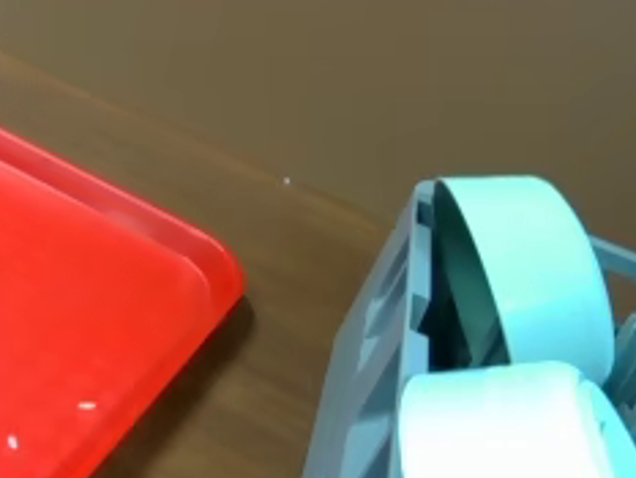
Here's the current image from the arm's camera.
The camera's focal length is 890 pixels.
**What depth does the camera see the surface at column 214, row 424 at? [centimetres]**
40 cm

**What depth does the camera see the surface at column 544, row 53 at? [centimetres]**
58 cm

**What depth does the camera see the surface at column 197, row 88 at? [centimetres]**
65 cm

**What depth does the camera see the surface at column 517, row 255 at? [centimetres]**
37 cm

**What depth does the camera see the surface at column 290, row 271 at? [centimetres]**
54 cm

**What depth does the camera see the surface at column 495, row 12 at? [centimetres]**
58 cm

